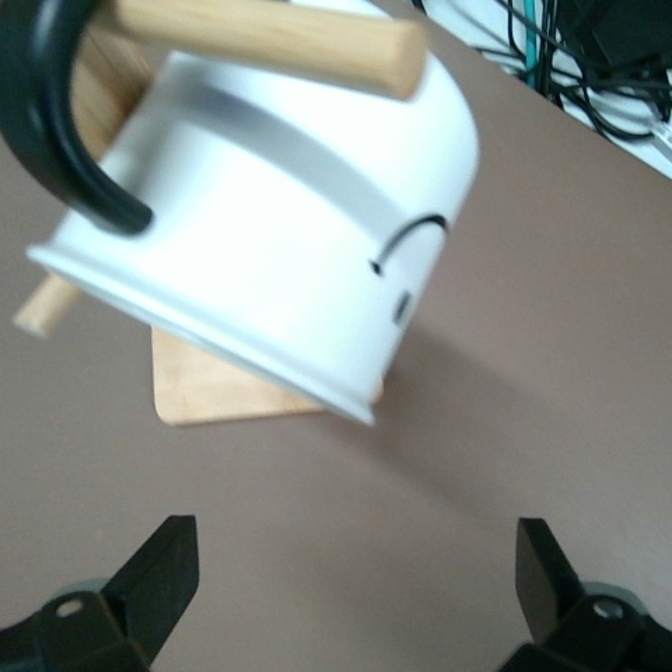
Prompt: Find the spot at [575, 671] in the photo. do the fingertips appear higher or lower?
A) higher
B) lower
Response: A

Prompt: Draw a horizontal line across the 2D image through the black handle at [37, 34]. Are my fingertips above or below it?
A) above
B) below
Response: B

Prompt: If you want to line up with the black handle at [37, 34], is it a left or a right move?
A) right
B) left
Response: B

